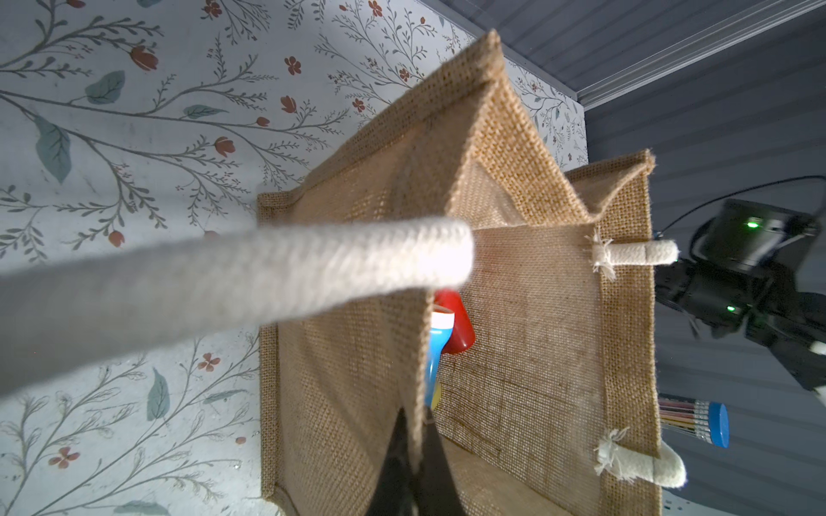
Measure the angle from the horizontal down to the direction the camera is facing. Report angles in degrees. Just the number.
53
